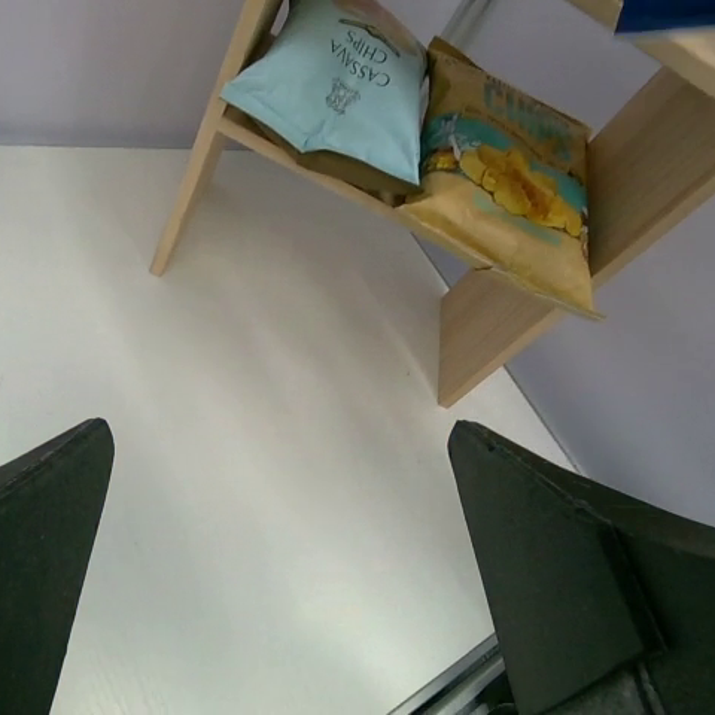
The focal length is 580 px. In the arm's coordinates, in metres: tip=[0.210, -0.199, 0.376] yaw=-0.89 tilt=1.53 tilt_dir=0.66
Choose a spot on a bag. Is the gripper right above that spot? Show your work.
Bag: at (335, 88)
Spot straight below the gripper: (81, 674)
Offset right in the picture ~ 0.080 m
Offset up in the picture ~ 0.406 m
Picture right, in the arm's axes = (cos(yaw), sin(yaw)) = (cos(-0.89), sin(-0.89)) = (0.629, -0.777)
Picture up, in the arm's axes = (-sin(yaw), cos(yaw)) = (0.777, 0.629)
Move = offset right * picture right + offset up * picture up = 0.080 * (0.629, -0.777) + 0.406 * (0.777, 0.629) = (0.366, 0.193) m
New position = tip + move = (0.210, -0.199) + (0.366, 0.193) = (0.576, -0.006) m
Length of the move = sqrt(0.366**2 + 0.193**2) = 0.414 m
Lined up (within 0.02 m)? 0.414 >= 0.02, so no
